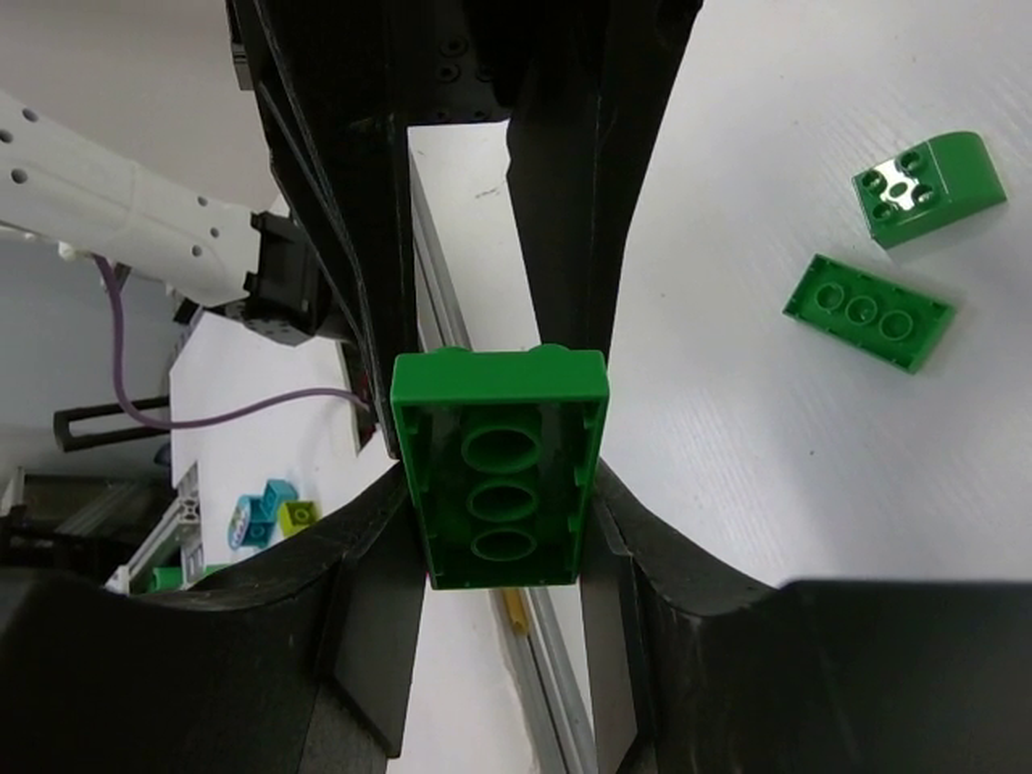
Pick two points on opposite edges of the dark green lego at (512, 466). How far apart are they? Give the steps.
Real size ≈ 3.1 cm
Opposite edges: (407, 470), (596, 464)
Apparent size = sqrt((596 - 407)^2 + (470 - 464)^2) = 189 px
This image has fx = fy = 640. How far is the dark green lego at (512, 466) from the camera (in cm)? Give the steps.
Depth = focal length * real size / apparent size = 640 * 3.1 / 189 = 10.5 cm
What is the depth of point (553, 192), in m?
0.132
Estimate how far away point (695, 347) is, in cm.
34.5
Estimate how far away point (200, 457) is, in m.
0.867
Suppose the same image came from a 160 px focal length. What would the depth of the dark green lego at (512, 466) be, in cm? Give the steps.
Depth = focal length * real size / apparent size = 160 * 3.1 / 189 = 2.6 cm
